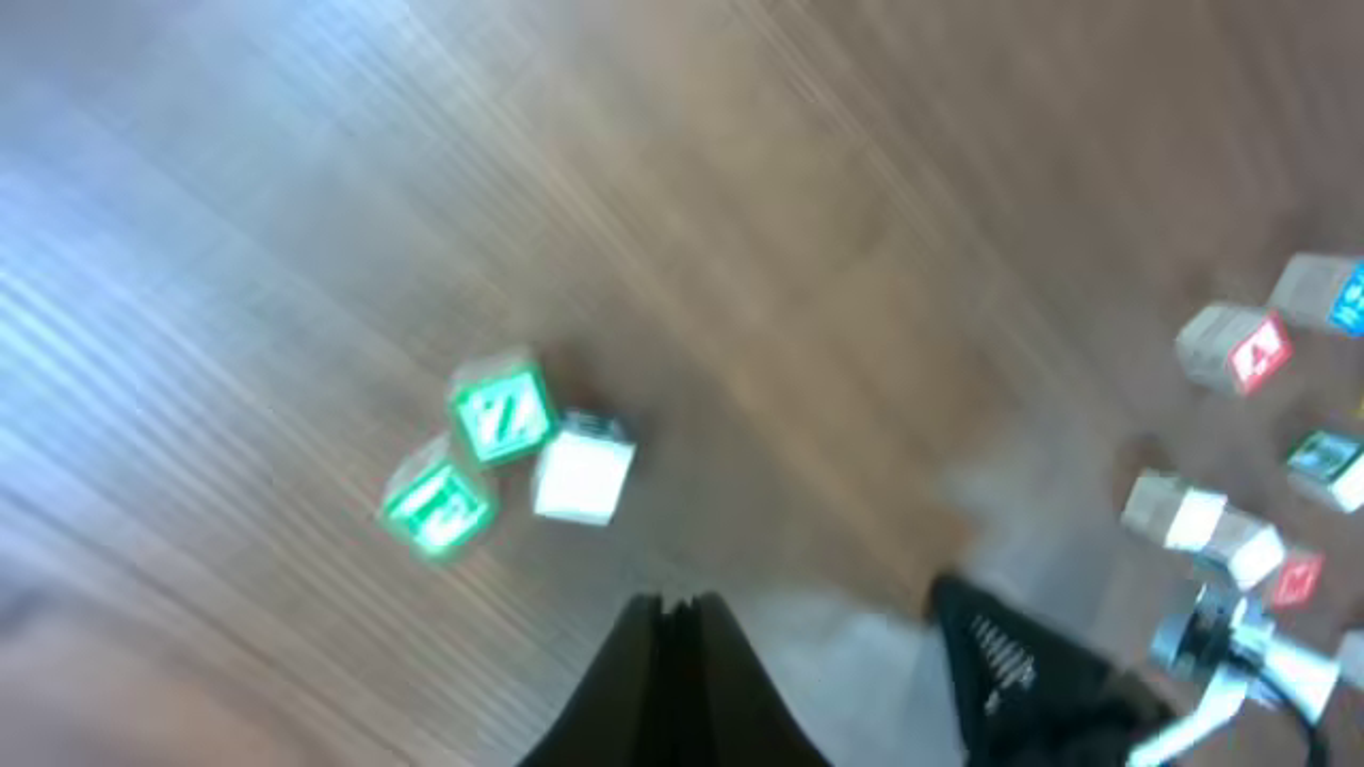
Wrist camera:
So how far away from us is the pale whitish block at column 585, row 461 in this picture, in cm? 25.8cm
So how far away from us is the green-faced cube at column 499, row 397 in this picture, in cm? 24.4cm
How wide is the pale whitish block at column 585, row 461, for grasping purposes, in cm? 3.2cm
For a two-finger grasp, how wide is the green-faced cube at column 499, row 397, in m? 0.033m
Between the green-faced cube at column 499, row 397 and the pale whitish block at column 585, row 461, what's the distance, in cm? 4.0cm
